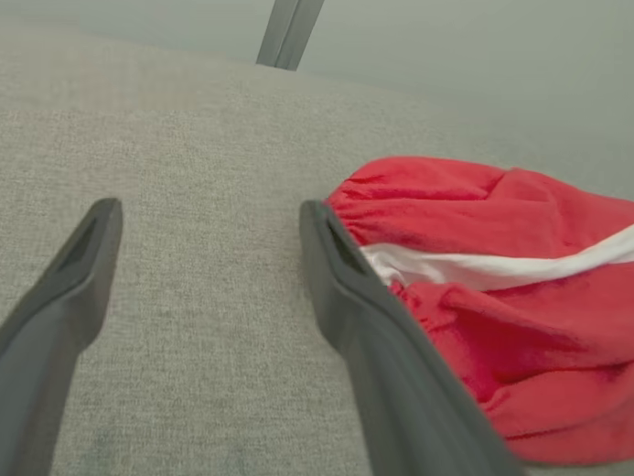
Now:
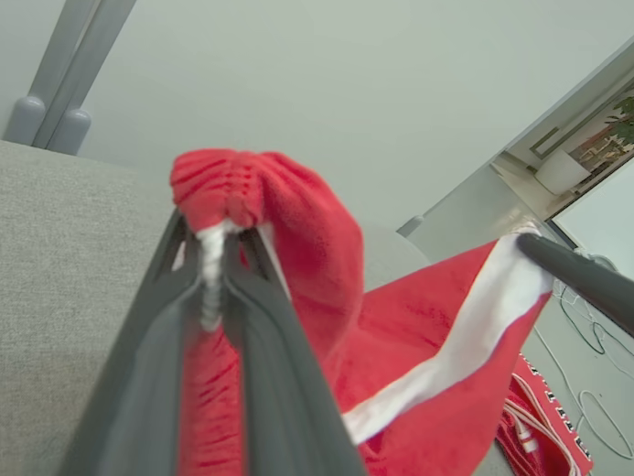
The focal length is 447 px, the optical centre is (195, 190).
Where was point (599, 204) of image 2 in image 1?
out of view
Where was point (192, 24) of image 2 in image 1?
out of view
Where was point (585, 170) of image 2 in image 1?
out of view
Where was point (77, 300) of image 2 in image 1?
[343, 129]
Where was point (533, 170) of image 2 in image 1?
out of view
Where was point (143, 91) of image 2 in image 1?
[350, 45]
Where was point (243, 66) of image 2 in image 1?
[448, 3]
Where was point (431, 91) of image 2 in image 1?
out of view
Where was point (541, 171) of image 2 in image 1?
out of view
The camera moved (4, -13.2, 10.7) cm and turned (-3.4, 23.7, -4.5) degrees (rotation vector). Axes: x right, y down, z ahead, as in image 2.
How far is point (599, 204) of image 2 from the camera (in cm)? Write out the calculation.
In image 1: out of view, so can't triangulate
Estimated depth ≈ 330.3 cm
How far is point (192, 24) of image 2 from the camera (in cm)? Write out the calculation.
In image 1: out of view, so can't triangulate
Estimated depth ≈ 61.1 cm
